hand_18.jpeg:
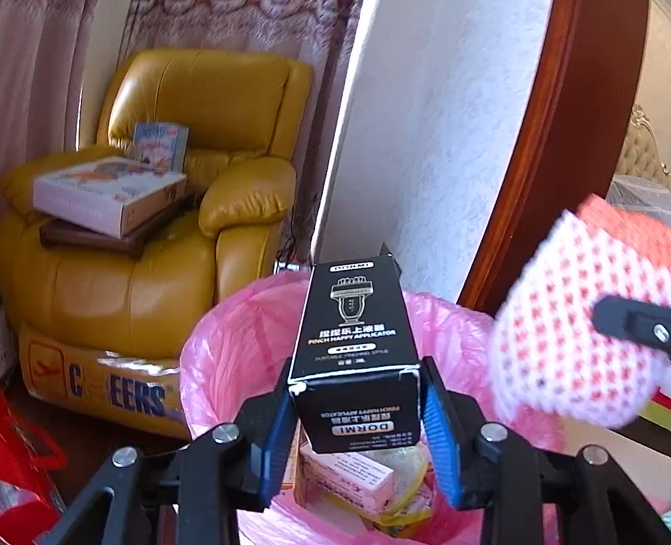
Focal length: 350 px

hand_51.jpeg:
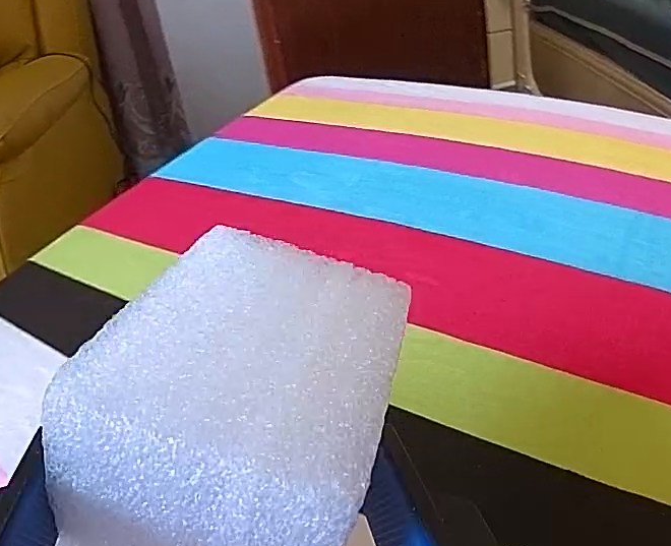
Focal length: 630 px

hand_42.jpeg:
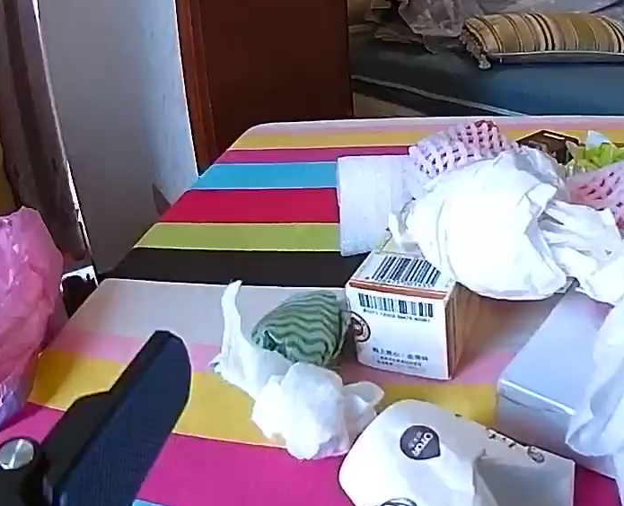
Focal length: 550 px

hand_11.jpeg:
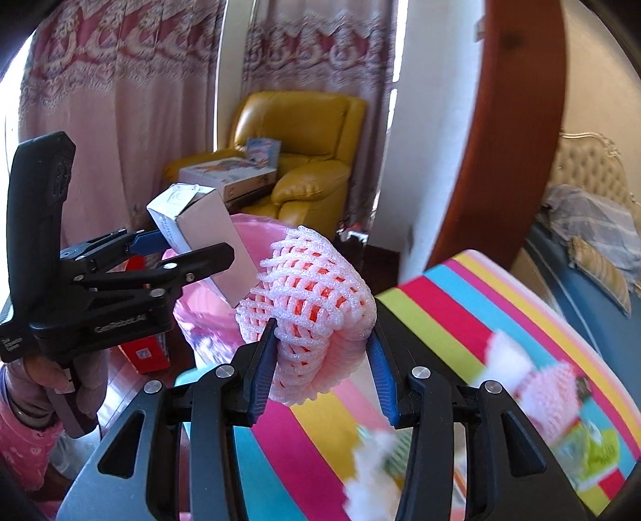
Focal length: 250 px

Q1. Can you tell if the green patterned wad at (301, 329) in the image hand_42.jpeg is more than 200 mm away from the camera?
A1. yes

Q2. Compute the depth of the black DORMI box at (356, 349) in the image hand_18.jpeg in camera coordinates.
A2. 101 mm

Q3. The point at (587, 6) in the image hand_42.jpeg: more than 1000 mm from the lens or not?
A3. yes

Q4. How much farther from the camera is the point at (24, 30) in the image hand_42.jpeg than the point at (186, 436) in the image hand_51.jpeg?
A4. 1332 mm

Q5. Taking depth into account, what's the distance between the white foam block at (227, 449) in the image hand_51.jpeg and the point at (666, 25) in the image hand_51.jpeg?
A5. 1381 mm

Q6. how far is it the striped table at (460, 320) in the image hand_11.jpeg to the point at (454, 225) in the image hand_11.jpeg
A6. 392 mm

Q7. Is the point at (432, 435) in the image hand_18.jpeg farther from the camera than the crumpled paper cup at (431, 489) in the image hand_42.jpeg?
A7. no

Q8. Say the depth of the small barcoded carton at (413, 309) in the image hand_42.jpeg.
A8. 250 mm

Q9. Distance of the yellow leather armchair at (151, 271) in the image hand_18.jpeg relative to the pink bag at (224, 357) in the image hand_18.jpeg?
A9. 599 mm

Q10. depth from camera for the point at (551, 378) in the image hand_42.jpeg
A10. 213 mm

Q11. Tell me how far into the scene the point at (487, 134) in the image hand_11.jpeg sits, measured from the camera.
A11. 442 mm

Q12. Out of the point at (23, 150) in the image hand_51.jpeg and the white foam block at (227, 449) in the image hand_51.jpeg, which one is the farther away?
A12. the point at (23, 150) in the image hand_51.jpeg

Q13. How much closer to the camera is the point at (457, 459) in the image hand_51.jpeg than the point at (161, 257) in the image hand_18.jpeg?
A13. 519 mm

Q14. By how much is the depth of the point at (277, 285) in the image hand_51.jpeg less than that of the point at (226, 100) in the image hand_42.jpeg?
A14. 653 mm

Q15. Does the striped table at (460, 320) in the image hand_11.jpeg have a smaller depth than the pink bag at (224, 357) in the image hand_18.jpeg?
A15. no

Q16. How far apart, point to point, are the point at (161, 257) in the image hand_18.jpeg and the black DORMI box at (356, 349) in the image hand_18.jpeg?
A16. 741 mm

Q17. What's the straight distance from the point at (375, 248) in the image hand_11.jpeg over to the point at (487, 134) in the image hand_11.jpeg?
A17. 1262 mm

